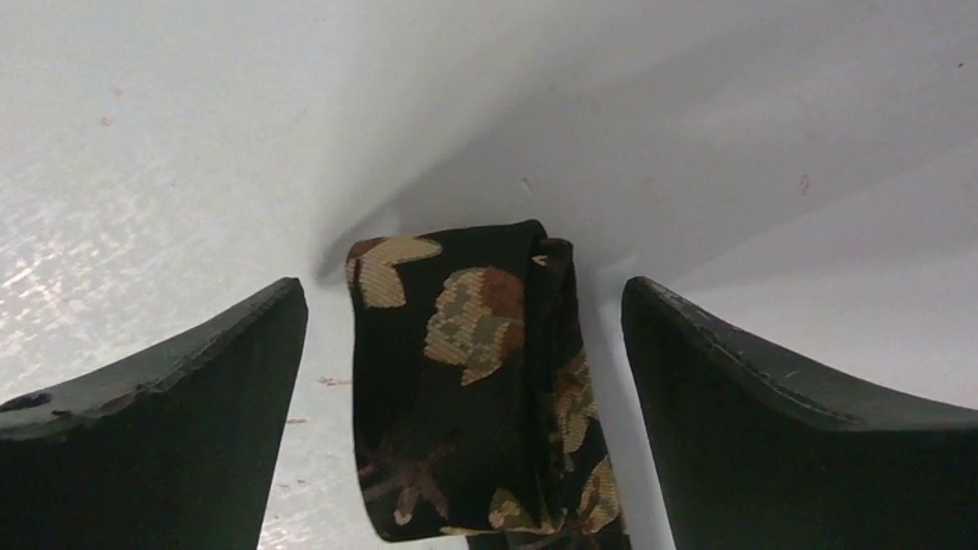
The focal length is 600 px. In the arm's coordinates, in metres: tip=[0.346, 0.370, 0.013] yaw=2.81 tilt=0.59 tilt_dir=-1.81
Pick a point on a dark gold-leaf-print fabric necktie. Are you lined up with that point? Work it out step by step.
Dark gold-leaf-print fabric necktie: pixel (484, 466)
Going straight down, the gripper lands at: (459, 287)
Error right in the image ≈ 0.008 m
Error up in the image ≈ -0.012 m
Image right, in the arm's axes = (cos(yaw), sin(yaw)) = (cos(2.81), sin(2.81)) = (-0.946, 0.326)
Image up, in the arm's axes = (-sin(yaw), cos(yaw)) = (-0.326, -0.946)
Move = error right × image right + error up × image up = 0.008 × (-0.946, 0.326) + (-0.012) × (-0.326, -0.946) = (-0.004, 0.014) m
New position = tip + move = (0.346, 0.370) + (-0.004, 0.014) = (0.342, 0.384) m
Length of the move = √((-0.004)² + 0.014²) = 0.015 m
Lined up (within 0.02 m)? 0.015 < 0.02, so yes
